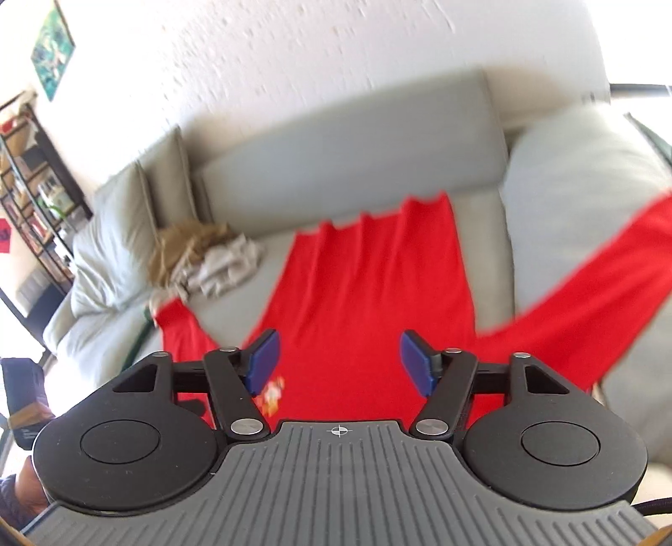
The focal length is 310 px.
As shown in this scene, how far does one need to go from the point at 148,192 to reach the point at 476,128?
3.250 ft

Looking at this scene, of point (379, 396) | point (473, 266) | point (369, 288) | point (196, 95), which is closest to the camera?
point (379, 396)

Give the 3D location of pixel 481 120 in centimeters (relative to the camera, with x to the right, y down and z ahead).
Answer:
(28.2, -29.9, 54.7)

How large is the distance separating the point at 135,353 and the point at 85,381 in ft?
0.98

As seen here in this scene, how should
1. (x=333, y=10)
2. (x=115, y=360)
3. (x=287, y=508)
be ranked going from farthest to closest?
1. (x=115, y=360)
2. (x=333, y=10)
3. (x=287, y=508)

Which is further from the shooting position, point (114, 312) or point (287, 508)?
point (114, 312)

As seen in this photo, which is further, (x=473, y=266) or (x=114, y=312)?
(x=114, y=312)

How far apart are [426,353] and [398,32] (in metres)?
0.76

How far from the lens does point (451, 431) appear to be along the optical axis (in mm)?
56

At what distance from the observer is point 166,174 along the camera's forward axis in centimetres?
88.6

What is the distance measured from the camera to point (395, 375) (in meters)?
0.35

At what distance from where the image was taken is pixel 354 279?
540mm

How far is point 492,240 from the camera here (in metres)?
0.48

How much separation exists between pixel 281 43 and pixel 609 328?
90.0 centimetres

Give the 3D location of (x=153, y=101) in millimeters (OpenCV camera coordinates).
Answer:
(-699, -606, 879)

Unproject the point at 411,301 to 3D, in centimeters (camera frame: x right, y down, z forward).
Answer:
(9.8, 5.0, 44.1)

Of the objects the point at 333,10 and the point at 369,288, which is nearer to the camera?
the point at 369,288

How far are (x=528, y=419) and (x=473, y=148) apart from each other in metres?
0.63

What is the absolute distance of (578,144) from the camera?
15.68 inches

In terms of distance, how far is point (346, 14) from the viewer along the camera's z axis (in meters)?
0.58

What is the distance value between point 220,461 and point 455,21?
812mm

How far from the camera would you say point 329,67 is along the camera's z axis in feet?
2.27

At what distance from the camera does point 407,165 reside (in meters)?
0.65
